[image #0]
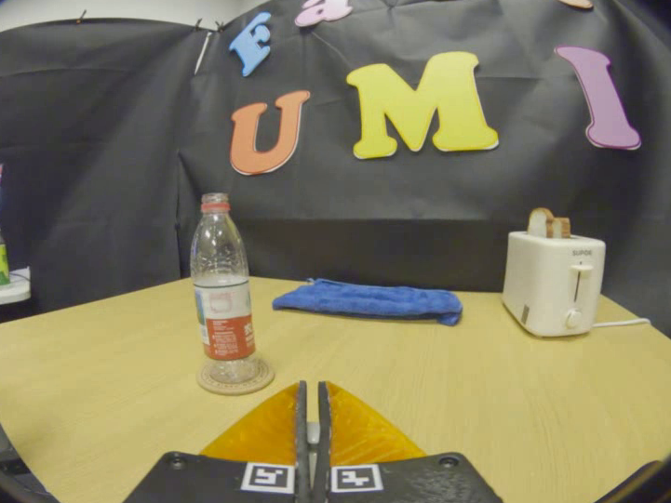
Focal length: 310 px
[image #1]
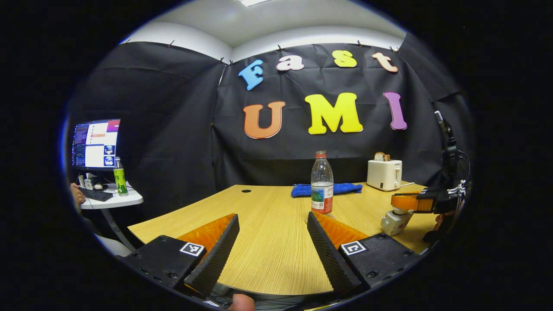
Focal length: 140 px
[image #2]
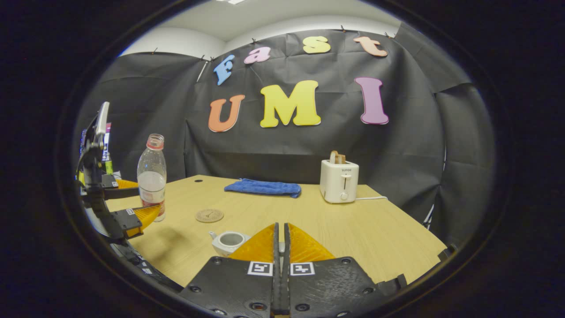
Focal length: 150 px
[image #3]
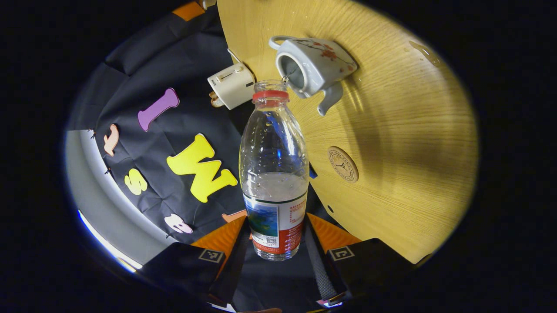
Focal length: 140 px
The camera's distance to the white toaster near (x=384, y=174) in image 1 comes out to 477 millimetres.
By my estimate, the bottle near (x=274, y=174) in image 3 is 97 millimetres from the camera.
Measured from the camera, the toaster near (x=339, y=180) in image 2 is 477 millimetres away.
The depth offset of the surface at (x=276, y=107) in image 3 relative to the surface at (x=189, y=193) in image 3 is -536 millimetres.
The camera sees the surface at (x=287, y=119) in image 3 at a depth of 101 millimetres.
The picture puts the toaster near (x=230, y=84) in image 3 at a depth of 369 millimetres.
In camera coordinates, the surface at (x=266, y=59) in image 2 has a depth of 791 millimetres.
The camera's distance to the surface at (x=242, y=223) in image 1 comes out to 336 millimetres.
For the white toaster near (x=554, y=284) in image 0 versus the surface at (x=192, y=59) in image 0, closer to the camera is the white toaster near (x=554, y=284) in image 0.
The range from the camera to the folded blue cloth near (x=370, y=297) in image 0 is 575 millimetres.
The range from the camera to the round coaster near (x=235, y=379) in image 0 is 288 millimetres.
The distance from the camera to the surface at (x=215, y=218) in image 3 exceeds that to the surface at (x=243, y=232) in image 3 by 578 millimetres.
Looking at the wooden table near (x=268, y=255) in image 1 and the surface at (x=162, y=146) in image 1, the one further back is the surface at (x=162, y=146) in image 1.
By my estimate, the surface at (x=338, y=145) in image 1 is 692 millimetres from the camera.
